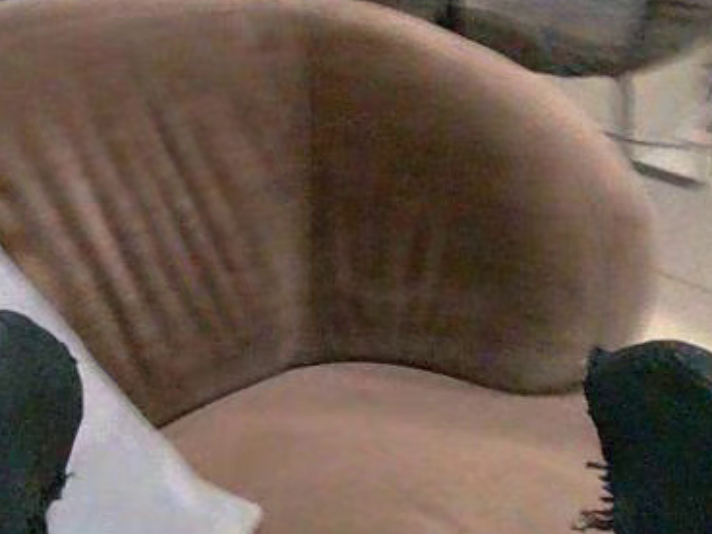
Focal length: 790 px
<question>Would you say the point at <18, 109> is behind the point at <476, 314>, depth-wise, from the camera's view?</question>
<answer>no</answer>
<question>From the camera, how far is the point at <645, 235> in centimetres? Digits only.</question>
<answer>70.2</answer>
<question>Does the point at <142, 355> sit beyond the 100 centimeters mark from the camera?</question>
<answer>no</answer>
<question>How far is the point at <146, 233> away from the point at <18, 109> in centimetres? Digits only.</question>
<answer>14.7</answer>
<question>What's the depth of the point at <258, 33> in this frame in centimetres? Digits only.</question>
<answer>72.1</answer>
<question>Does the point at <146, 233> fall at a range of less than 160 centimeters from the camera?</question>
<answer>yes</answer>
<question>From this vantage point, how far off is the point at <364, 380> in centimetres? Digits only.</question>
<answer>77.4</answer>
